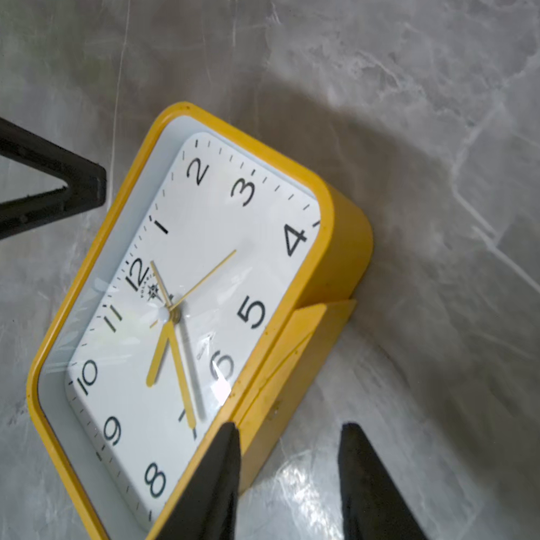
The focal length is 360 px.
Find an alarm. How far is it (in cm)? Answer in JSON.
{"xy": [207, 307], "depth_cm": 14.0}
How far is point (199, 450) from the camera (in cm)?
12.2
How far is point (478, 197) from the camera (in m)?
0.130
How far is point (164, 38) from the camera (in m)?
0.230
